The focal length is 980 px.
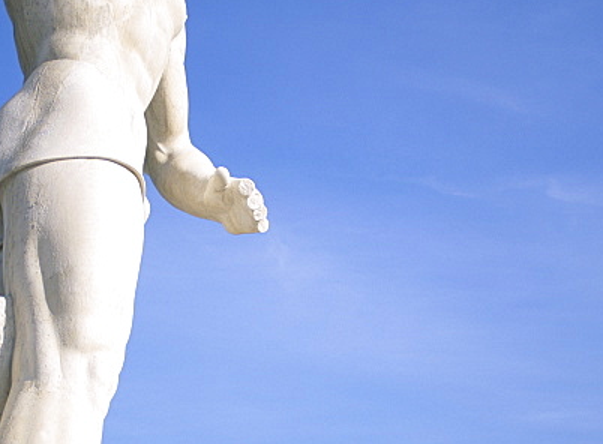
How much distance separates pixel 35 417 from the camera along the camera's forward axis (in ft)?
8.77

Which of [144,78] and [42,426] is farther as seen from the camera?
[144,78]

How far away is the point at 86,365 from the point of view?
2816mm

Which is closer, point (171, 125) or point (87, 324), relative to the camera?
point (87, 324)

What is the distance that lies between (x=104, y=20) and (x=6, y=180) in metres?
0.69

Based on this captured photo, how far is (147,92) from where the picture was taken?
354cm

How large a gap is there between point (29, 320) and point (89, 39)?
102 cm

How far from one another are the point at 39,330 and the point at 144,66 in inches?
44.5

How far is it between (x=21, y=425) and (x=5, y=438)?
6cm

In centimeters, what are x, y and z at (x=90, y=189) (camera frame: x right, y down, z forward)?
(-64, -9, 295)

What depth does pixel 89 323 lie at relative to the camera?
9.29ft

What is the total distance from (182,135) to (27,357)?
148 cm

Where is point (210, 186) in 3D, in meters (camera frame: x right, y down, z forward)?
(-0.36, -0.14, 3.91)

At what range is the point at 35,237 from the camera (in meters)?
2.89

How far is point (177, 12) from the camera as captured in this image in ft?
12.3

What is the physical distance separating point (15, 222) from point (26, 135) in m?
0.29

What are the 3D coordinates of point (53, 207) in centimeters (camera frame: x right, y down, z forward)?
(-74, -4, 290)

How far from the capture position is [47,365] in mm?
2766

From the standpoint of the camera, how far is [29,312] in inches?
112

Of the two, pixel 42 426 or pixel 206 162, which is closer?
pixel 42 426

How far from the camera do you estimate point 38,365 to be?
2769 mm
